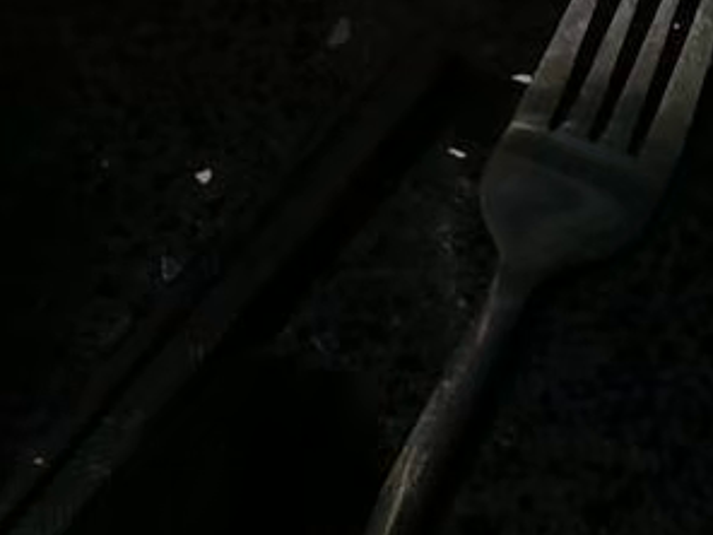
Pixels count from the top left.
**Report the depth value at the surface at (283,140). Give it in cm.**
Approximately 14.3cm

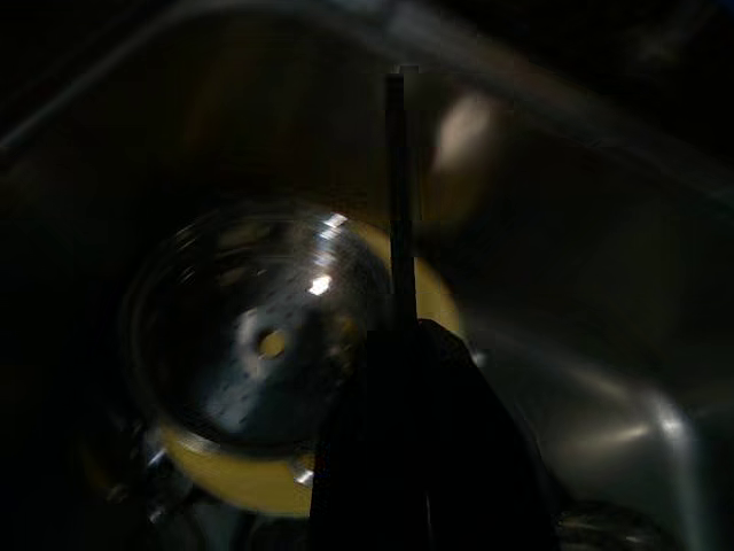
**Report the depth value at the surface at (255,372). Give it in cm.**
Approximately 29.7cm

